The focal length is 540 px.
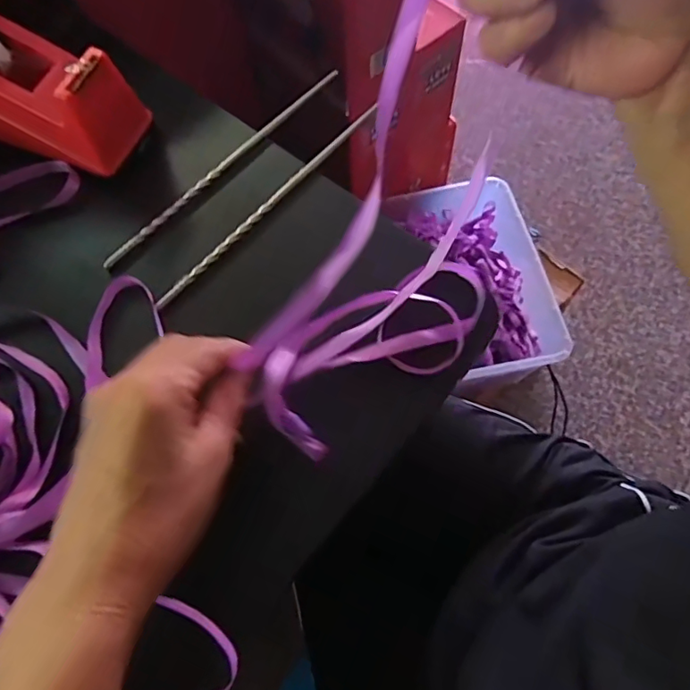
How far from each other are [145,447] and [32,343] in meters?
0.175

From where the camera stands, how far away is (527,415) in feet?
3.497

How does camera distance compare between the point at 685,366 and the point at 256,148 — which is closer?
the point at 256,148

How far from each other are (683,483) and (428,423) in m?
0.815

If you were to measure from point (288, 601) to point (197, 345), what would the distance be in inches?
17.48

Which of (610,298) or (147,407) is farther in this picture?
(610,298)

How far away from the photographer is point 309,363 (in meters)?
0.297

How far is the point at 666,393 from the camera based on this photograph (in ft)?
3.577

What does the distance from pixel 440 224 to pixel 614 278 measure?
0.608 meters

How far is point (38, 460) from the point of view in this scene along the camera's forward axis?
0.302 m

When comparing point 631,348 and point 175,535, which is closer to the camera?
point 175,535

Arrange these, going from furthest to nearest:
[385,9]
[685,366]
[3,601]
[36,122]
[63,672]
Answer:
[685,366] > [385,9] > [36,122] > [3,601] > [63,672]

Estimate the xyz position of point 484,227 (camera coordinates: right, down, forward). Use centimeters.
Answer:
(21.8, -18.3, 84.4)

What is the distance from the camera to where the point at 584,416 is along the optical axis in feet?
3.522

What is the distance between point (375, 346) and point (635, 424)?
0.950 m

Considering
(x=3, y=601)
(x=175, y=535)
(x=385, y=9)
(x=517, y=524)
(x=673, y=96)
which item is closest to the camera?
(x=175, y=535)

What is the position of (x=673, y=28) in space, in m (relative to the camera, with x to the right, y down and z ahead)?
(0.132, -0.127, 0.218)

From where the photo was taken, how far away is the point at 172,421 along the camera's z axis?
0.740 ft

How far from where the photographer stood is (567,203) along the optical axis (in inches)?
50.50

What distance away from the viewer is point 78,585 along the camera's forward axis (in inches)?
7.62

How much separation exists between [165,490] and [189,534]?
0.022 meters

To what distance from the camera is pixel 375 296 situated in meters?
0.317

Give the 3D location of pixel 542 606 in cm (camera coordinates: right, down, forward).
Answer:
(11.9, 15.8, 32.9)
